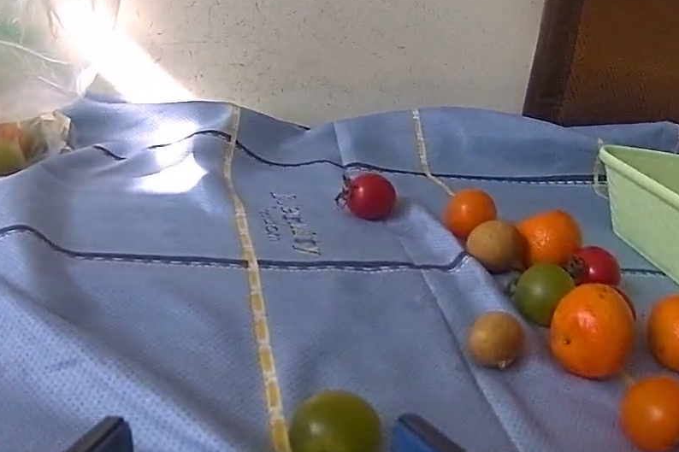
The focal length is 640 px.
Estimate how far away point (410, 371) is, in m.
0.236
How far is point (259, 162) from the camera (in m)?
0.437
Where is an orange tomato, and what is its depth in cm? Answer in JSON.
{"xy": [590, 324], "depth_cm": 22.6}
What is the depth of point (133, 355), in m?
0.230
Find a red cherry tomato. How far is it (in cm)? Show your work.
Location: (367, 196)
Opposite edges: (345, 184), (393, 207)
Size in pixels = sqrt((393 - 345)^2 + (207 - 184)^2) = 53 px
Actual size ≈ 3.0 cm
Depth = focal length * actual size / size in pixels = 640 * 3.0 / 53 = 36.2 cm
